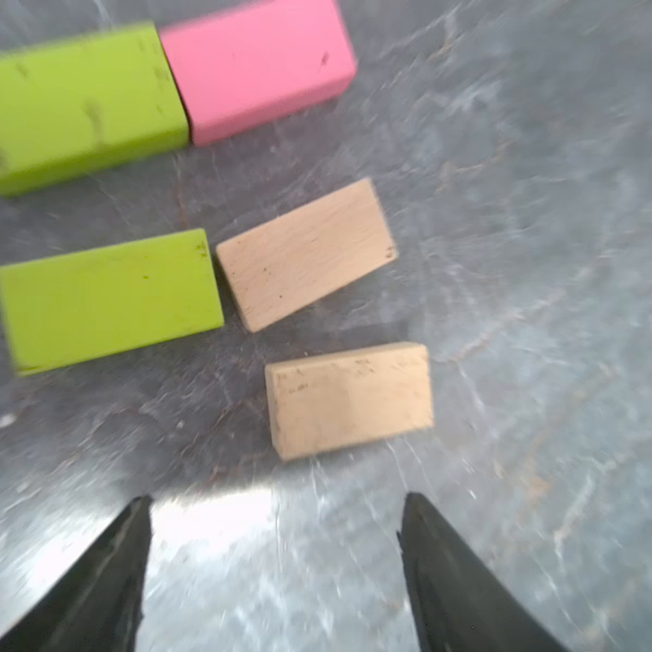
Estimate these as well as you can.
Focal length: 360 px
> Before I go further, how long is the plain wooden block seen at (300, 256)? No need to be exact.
59 millimetres.
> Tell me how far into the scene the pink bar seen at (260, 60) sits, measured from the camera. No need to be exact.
117 millimetres.
